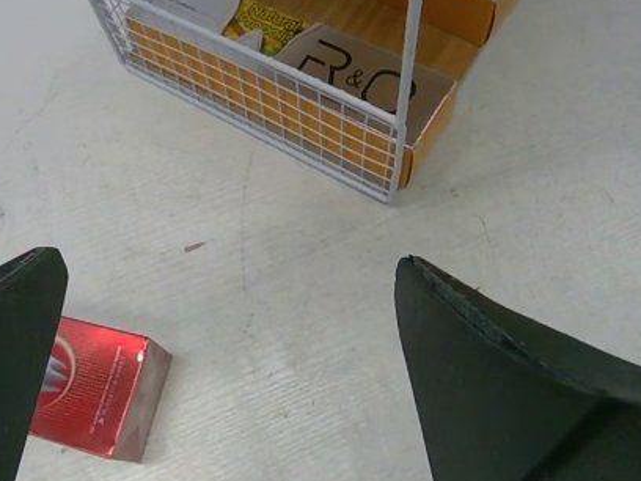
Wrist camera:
The spot at x=633, y=40 appears at a camera distance of 14.9 inches.
Between the spot at x=407, y=82 and the spot at x=307, y=161, the more distant from the lens is the spot at x=307, y=161.
Along the optical axis, the spot at x=18, y=458 is offset behind the spot at x=618, y=384 by 1.6 inches.
The estimated depth of the spot at x=542, y=456 from the camera is 3.3 inches.
In camera coordinates, the spot at x=2, y=422 has a depth of 4.3 inches.
distance from the spot at x=2, y=422 to the spot at x=542, y=456 is roughly 3.6 inches
